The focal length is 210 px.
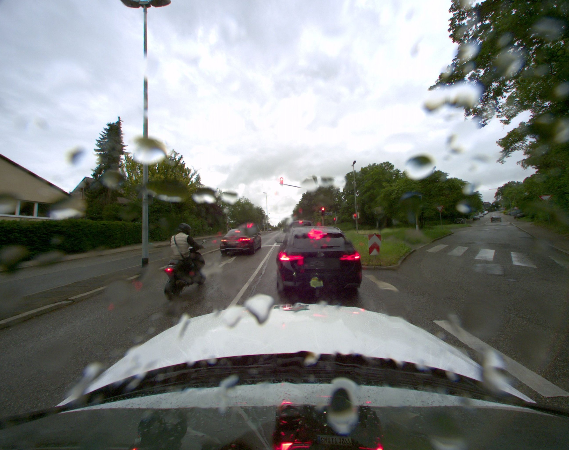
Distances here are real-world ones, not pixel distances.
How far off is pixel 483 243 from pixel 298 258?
554 inches

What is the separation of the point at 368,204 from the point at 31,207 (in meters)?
48.6

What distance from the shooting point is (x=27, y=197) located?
1858 cm

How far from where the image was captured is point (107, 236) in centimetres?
1700

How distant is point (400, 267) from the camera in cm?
718

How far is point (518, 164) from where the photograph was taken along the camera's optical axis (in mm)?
37466

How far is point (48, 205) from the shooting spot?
21.7 metres

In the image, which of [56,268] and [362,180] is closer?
[56,268]

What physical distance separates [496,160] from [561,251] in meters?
18.7

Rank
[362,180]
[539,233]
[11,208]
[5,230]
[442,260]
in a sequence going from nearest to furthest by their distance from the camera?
[442,260] < [5,230] < [539,233] < [11,208] < [362,180]

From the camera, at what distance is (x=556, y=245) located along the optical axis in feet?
33.8

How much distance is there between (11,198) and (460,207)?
77540 mm

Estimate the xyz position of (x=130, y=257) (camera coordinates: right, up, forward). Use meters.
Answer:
(-9.15, -1.91, 12.34)

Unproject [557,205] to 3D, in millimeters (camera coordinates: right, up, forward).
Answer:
(20382, 1398, 16154)

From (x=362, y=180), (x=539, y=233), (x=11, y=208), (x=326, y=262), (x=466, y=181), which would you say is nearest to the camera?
(x=326, y=262)

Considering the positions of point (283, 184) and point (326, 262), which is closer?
point (326, 262)

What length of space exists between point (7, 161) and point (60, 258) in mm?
13022

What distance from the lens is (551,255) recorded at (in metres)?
8.32

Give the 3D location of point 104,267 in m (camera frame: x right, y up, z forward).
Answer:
(-7.80, -1.82, 9.03)

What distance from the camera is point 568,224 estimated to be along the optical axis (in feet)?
44.5

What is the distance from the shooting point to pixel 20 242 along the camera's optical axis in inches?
449

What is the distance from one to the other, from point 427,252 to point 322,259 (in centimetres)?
828

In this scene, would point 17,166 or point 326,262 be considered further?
point 17,166
